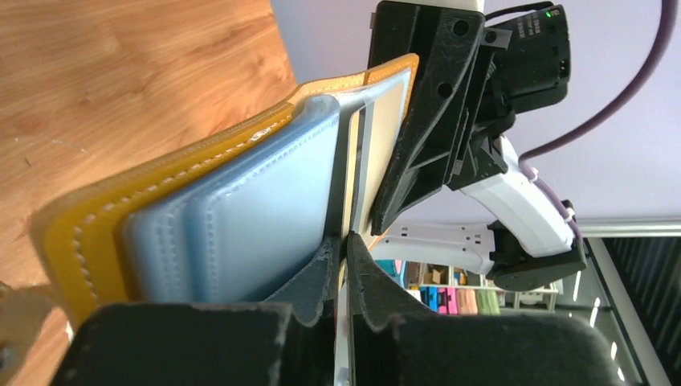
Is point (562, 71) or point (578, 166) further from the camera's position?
point (578, 166)

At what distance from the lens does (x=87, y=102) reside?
0.303 metres

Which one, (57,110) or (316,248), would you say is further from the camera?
(57,110)

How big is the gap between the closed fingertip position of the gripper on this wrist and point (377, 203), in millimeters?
26

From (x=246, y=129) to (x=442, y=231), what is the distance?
469mm

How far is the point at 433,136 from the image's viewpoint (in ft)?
0.678

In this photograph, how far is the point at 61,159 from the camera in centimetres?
28.1

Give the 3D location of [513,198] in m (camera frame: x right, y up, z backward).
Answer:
(0.178, -0.002, -0.368)

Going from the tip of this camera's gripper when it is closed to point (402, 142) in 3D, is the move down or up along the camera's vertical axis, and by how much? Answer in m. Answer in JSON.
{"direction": "up", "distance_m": 0.044}

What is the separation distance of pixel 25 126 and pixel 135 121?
9.5cm

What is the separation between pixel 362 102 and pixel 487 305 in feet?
14.497

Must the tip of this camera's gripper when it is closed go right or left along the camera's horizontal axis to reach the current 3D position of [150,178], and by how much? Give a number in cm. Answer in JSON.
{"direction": "left", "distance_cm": 3.7}

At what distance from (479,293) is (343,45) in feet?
13.353

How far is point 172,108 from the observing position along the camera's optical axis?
39.2 centimetres

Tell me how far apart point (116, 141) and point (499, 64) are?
0.341 metres

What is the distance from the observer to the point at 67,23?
0.291 m

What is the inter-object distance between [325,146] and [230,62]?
45.4cm

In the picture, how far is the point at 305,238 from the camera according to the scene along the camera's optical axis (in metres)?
0.115

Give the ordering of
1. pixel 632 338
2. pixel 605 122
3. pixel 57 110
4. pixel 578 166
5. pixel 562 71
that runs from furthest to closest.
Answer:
pixel 632 338 > pixel 578 166 > pixel 605 122 > pixel 57 110 > pixel 562 71

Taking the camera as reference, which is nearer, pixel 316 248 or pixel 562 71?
pixel 316 248

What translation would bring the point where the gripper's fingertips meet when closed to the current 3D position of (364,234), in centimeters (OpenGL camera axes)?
(1.0, -0.1, -1.7)

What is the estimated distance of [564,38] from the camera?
233mm

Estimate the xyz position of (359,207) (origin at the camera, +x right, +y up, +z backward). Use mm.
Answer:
(5, -4, -146)

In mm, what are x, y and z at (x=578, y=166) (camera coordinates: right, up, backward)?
(474, 60, -704)

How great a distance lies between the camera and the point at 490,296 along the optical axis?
4.095 m

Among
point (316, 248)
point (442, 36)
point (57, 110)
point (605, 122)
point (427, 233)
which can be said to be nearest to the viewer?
point (316, 248)

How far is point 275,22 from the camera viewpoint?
62.0 centimetres
